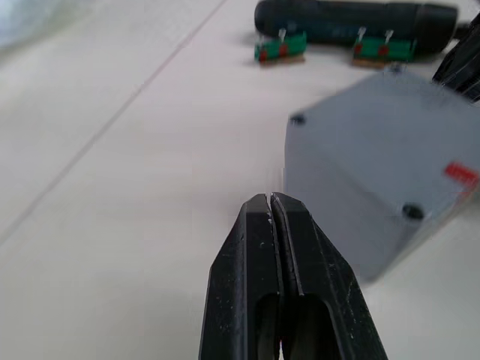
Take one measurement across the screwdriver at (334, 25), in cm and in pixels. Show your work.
Actual size ≈ 16.8 cm
Opposite edges: (254, 23), (455, 30)
Size in pixels = √((455 - 254)² + (30 - 23)²) = 201 px
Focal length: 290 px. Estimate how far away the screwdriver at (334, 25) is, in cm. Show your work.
Depth = focal length · actual size / size in pixels = 290 · 16.8 / 201 = 24.2 cm
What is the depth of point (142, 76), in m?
0.266
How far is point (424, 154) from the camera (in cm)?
11.8
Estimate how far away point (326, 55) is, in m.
0.267
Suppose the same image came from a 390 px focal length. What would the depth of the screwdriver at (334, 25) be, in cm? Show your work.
Depth = focal length · actual size / size in pixels = 390 · 16.8 / 201 = 32.6 cm
